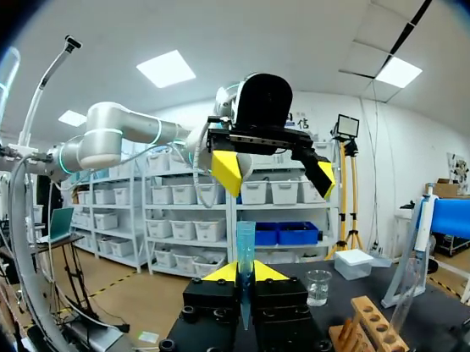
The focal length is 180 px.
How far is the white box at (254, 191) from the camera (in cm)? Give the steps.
Physical span ~ 23.3 cm
Opposite edges: (254, 181), (254, 204)
Apparent span = 204 - 181 = 23 px
Depth = focal length * physical span / apparent span = 180 * 23.3 / 23 = 182.3 cm
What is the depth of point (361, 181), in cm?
216.5
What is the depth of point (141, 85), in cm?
188.6
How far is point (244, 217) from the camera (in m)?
2.41
